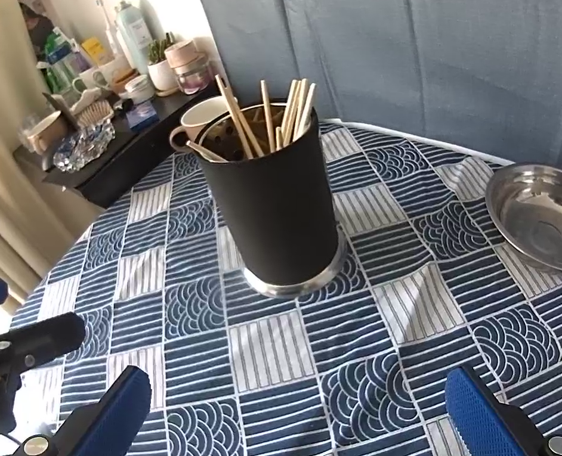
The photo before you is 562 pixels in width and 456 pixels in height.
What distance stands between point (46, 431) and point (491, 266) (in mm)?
526

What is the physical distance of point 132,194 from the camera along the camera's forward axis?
58.6 cm

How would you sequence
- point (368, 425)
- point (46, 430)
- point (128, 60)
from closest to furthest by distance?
1. point (368, 425)
2. point (46, 430)
3. point (128, 60)

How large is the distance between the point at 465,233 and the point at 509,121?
16.7 centimetres

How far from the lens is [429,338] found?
11.84 inches

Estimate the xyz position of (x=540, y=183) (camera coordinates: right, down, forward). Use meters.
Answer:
(0.311, -0.062, 0.361)

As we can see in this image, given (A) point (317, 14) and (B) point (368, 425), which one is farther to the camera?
(A) point (317, 14)

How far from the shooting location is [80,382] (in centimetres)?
34.7

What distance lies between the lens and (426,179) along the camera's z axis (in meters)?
0.446

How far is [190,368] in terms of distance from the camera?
33.5 centimetres

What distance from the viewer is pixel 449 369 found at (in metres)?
0.274

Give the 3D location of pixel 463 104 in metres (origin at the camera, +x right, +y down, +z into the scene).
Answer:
(0.236, -0.167, 0.421)

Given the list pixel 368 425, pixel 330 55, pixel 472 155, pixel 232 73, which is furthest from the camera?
pixel 232 73

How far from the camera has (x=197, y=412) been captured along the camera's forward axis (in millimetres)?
300

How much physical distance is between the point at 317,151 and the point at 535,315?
0.256m

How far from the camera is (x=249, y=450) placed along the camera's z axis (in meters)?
0.265

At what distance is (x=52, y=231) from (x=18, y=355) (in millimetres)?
1124

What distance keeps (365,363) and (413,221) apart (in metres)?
0.183

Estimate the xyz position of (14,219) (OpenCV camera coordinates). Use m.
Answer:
(-0.802, -0.047, 0.894)

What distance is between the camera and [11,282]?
2.953ft

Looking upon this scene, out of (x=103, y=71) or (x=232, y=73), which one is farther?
(x=103, y=71)

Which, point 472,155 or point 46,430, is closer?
point 46,430

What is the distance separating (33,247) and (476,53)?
3.866ft
